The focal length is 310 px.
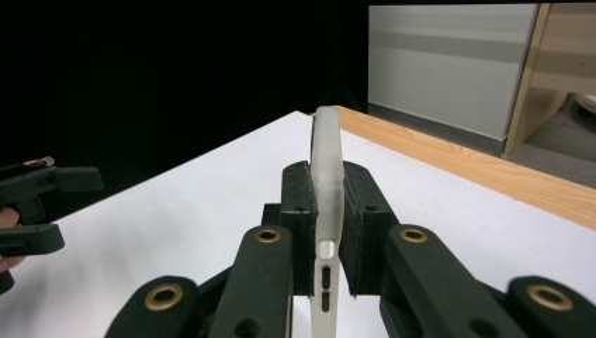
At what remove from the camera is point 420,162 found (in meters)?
0.415

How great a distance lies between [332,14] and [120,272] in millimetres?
1332

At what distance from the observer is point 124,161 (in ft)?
3.693

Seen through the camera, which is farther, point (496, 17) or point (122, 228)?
point (496, 17)

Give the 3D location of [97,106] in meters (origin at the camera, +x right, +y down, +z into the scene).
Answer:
(-0.665, -0.206, 1.009)

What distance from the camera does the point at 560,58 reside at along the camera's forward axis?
41.98 inches

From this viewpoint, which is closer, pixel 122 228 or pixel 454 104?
pixel 122 228

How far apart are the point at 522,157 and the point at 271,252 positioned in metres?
1.624

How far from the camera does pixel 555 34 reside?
41.13 inches

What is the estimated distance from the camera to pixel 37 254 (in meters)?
0.228

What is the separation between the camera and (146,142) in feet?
3.770

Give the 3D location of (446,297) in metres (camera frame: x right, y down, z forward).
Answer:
(0.025, 0.022, 0.052)

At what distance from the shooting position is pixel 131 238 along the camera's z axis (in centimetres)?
38.6

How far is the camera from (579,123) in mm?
1467

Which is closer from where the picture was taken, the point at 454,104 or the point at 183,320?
the point at 183,320

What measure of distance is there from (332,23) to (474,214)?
4.121 feet

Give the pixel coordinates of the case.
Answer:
(326, 141)

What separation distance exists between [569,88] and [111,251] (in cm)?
145.3
